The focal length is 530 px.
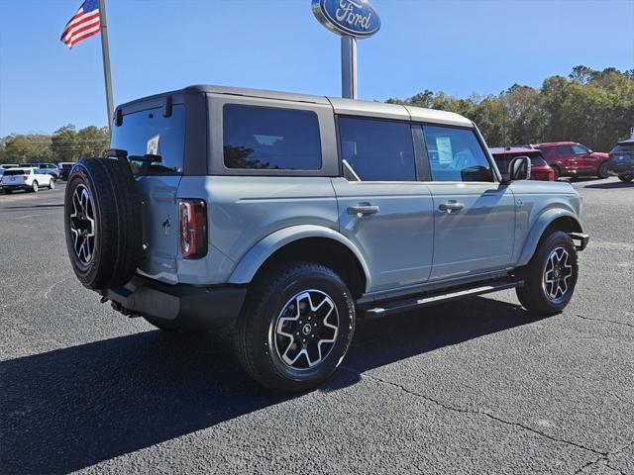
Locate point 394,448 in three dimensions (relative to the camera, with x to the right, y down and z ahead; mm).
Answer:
(416, 1132, 2826)

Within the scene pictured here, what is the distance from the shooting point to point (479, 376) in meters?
3.77

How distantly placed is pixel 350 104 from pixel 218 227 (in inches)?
62.0

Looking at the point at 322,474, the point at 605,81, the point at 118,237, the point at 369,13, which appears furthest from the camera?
the point at 605,81

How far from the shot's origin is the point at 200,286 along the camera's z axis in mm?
3191

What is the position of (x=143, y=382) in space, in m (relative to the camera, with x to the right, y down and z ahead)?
(-1.23, 1.03, 3.74)

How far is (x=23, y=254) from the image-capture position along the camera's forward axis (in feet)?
30.2

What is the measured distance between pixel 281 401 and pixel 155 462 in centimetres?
95

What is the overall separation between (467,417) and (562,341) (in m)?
1.78

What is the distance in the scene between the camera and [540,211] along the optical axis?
17.0 feet

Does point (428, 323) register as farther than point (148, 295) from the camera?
Yes

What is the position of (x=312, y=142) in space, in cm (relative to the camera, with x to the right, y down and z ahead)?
(-3, -68, 376)

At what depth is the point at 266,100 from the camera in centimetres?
357

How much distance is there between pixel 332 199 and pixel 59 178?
2085 inches

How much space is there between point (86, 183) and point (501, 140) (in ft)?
236

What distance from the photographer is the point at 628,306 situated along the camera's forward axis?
5.52 m

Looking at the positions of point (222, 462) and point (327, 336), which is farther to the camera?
point (327, 336)

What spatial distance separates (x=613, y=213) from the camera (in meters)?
12.9

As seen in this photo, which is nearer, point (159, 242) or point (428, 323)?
point (159, 242)

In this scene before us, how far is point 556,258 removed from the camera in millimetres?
5320

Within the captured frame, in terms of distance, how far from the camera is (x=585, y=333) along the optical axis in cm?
468

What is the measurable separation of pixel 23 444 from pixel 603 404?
3429 mm

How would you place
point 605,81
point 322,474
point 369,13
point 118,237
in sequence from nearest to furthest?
point 322,474 < point 118,237 < point 369,13 < point 605,81
